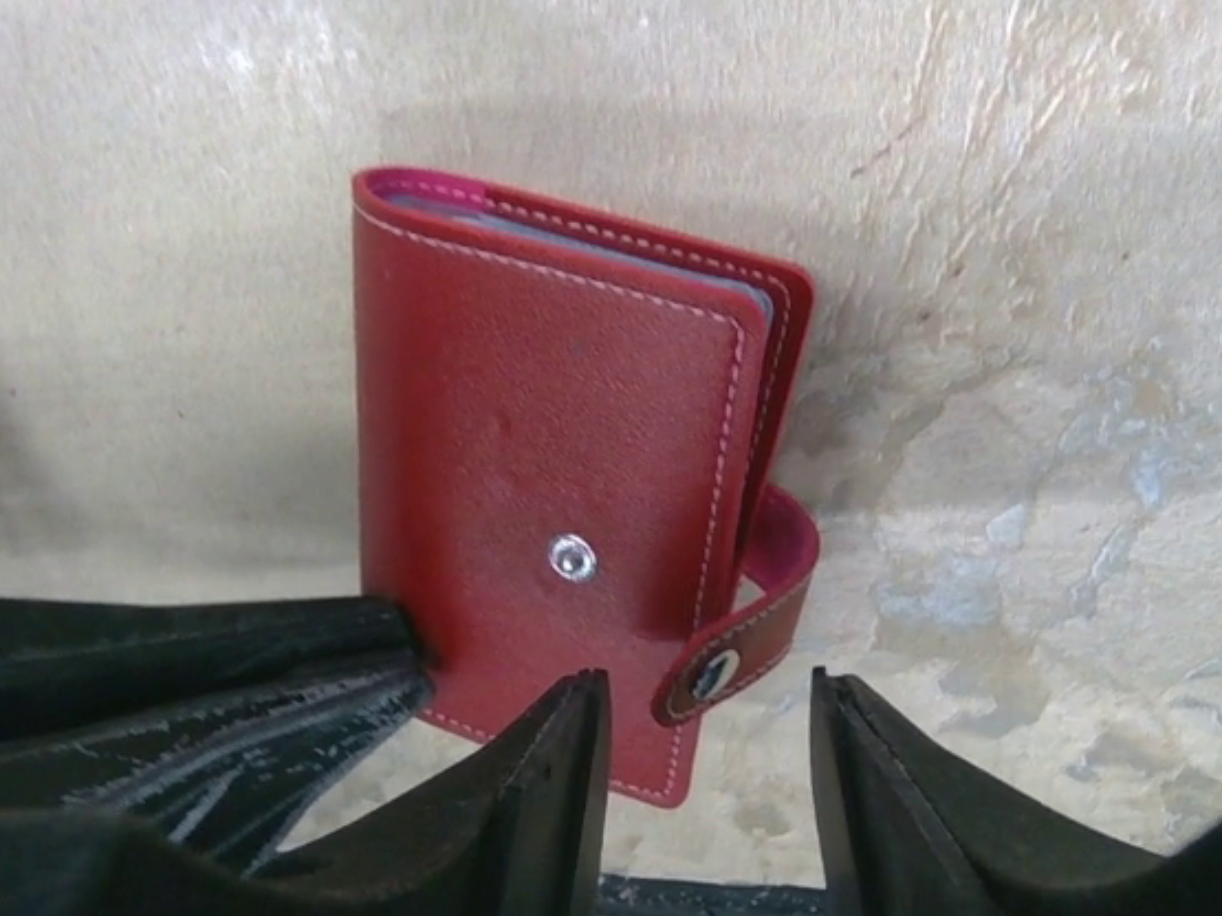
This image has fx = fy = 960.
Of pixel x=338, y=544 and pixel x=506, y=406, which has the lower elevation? pixel x=338, y=544
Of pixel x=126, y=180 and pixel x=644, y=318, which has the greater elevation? pixel x=644, y=318
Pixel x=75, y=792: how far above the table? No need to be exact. 9cm
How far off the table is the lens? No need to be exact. 16cm
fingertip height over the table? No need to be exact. 5cm
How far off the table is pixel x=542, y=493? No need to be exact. 3cm
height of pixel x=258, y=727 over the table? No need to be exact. 6cm
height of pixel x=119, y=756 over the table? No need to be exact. 8cm
